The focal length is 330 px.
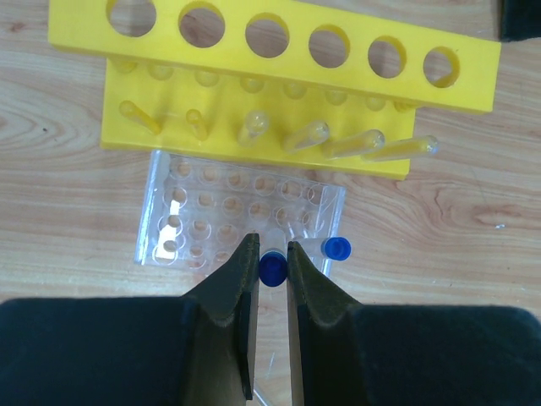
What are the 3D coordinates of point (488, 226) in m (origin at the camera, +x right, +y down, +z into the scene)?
(0.191, 0.018, 0.294)

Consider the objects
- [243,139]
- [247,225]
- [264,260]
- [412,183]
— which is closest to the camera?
[264,260]

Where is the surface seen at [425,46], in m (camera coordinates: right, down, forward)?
(0.079, -0.085, 0.173)

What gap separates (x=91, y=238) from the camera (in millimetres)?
239

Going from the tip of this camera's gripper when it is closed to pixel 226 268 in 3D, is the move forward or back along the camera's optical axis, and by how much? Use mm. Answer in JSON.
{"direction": "back", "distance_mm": 43}

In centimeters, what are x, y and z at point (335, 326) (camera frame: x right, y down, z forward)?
(0.8, 1.5, 4.2)

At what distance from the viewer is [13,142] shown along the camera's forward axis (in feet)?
0.743

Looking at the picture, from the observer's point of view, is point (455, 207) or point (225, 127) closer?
point (225, 127)

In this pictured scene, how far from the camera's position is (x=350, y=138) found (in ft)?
0.661

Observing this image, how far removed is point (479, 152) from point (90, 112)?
317 millimetres

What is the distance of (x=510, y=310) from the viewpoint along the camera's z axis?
0.110 feet

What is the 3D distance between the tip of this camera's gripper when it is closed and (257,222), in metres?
0.109

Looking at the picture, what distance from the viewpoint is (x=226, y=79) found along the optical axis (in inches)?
9.19

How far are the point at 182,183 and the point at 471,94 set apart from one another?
0.194 meters

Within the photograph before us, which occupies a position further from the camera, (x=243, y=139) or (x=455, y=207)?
(x=455, y=207)

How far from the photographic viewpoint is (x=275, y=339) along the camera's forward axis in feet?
0.879

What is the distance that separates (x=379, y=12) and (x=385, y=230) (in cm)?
17.7

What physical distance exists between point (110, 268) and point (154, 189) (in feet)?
0.227

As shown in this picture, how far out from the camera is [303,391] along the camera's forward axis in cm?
7.0

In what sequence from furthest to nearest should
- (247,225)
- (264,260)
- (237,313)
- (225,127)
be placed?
(247,225) > (225,127) > (264,260) > (237,313)

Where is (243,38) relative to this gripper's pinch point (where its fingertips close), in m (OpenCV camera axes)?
(-0.015, -0.099, 0.009)

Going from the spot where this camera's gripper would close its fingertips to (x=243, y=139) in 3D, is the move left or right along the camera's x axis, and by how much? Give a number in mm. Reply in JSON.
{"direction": "left", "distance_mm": 20}

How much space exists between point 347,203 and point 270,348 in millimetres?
134

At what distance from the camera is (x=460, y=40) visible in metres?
0.176

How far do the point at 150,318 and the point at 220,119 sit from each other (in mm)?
216

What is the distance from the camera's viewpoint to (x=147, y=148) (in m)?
0.235

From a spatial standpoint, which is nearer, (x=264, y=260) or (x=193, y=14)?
(x=264, y=260)
